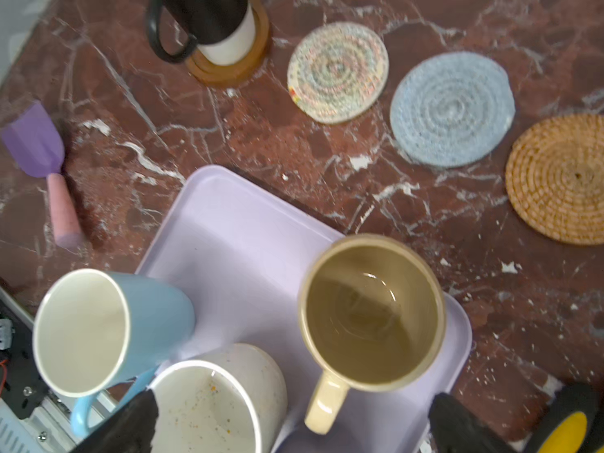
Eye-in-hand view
How far is the grey-blue coaster seen at column 453, row 103 displaced vertically from the end effector's aim, in the end effector frame? In centimetres, please. Digits only. Use signs: + is down.
-8.4
Which is the closer one to the gripper tips, the pink handle seen at column 68, row 237 or the tray seen at column 235, row 247?
tray
Say how far the tool tip is from the amber coaster seen at column 215, row 75. In centimetres, please. Digits only.
33.8
By how much, and which way, is the tan rattan coaster seen at column 583, row 167 off to the side of the gripper? In centimetres, please. Digits only. Count right as positive.
24.8
up/down in my cam frame to face the tan rattan coaster seen at column 583, row 167
up
how far do I still have to push forward to be even with the black cup seen at column 210, row 19
In centimetres, please. Digits only.
26.8
Right or left: which way to slide the gripper toward the black cup seen at column 210, row 19?
left
Camera view: the grey-blue coaster seen at column 453, row 103 left or right of the gripper?
right
